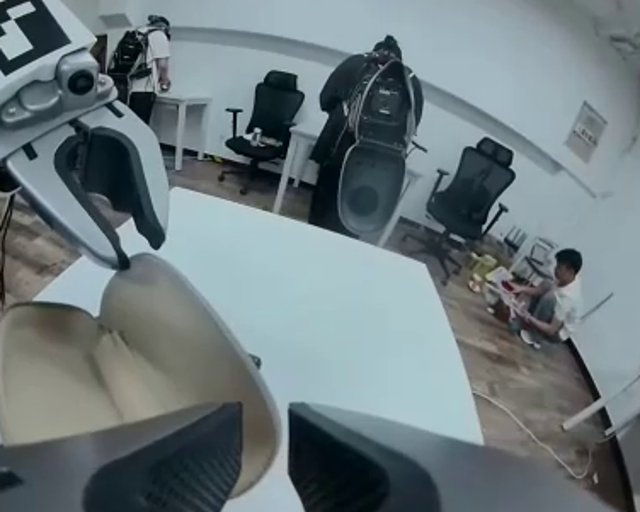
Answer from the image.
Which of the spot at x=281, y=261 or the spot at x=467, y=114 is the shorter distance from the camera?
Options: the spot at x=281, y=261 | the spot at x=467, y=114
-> the spot at x=281, y=261
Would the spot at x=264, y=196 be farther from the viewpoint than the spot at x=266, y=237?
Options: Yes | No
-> Yes
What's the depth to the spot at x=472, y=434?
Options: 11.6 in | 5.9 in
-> 11.6 in
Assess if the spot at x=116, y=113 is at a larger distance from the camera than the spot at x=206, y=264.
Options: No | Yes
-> No
